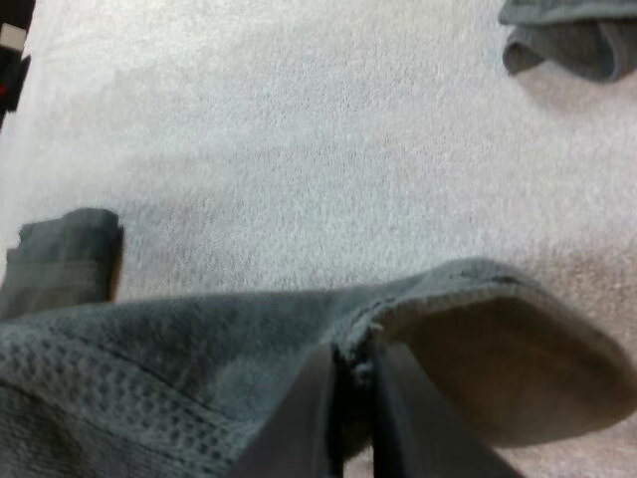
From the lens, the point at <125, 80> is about 61.5 cm away.
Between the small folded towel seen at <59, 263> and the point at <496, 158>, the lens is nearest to the point at <496, 158>.
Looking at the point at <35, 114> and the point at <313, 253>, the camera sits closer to the point at <313, 253>.
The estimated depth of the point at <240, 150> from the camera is 51.3 cm.
